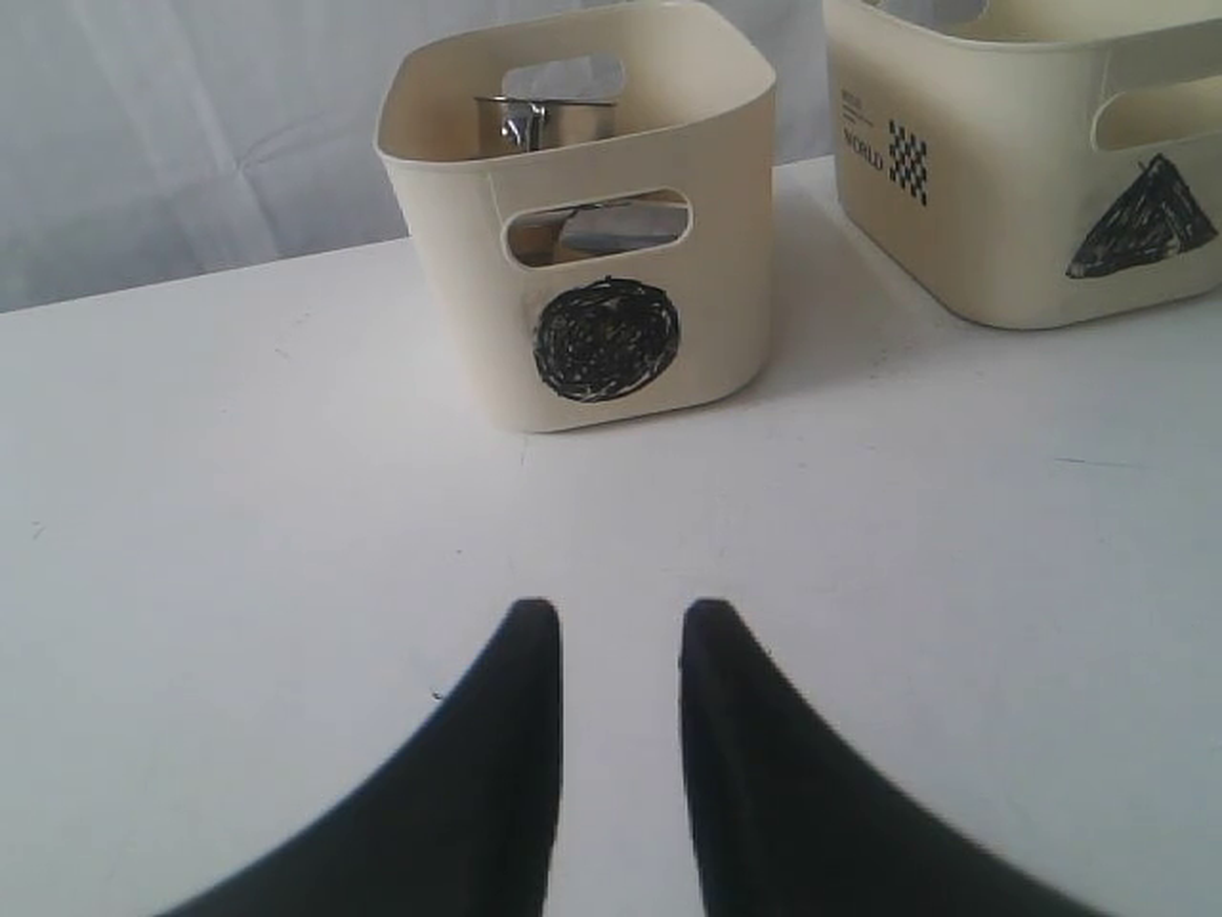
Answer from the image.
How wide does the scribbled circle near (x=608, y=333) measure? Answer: 71mm
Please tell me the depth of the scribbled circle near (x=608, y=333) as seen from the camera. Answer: 456mm
